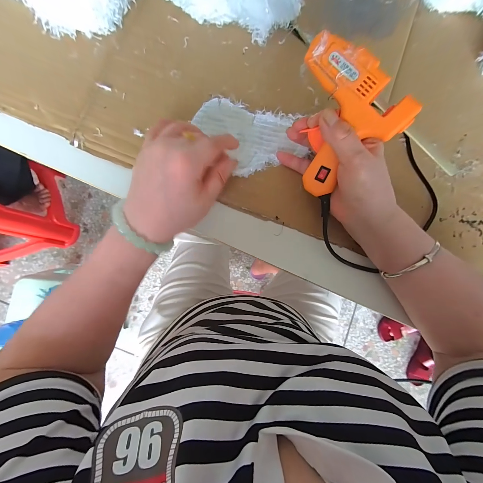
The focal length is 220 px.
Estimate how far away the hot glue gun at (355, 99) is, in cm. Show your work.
Edges: (327, 30), (327, 194)
Physical size ~ 16.7 cm
Apparent size = 194 - 30 = 164 px
Distance from the camera = focal length * physical size / apparent size = 220 * 16.7 / 164 = 22.4 cm
